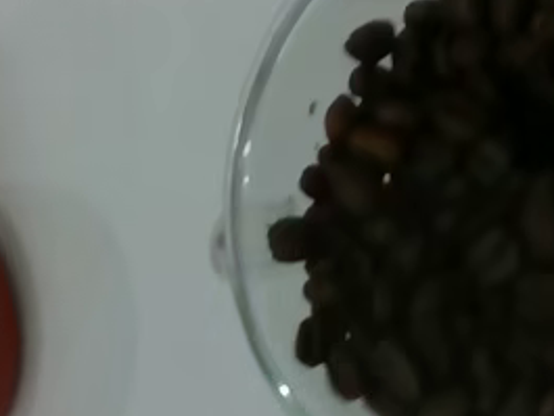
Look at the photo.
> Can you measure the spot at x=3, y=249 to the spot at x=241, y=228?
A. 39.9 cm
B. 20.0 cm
B.
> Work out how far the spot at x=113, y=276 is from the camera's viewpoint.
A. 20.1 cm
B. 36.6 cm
B.
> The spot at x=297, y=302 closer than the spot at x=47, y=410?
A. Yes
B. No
A.
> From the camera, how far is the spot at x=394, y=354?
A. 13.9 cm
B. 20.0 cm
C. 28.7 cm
B.
